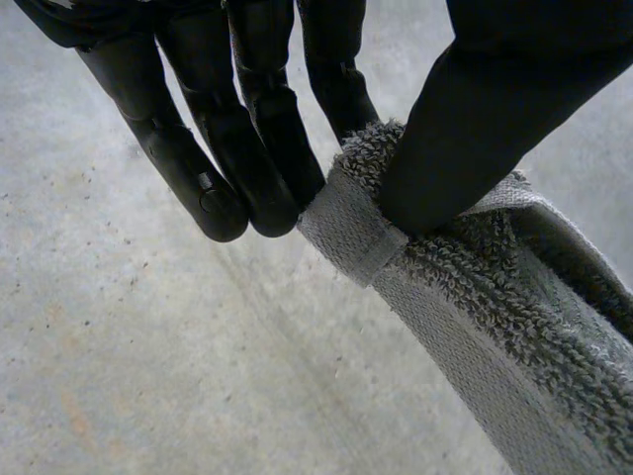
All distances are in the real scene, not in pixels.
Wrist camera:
The spot at pixel 328,441 and the spot at pixel 57,443 are 462mm apart.
The direct distance between the spot at pixel 354,416 and the spot at pixel 208,296 works out to 369mm.
The spot at pixel 122,457 appears at a camera distance of 656mm.
The spot at pixel 328,441 lies at roughly 721mm from the camera.
Along the camera's viewing axis, the spot at pixel 30,454 is 628mm out.
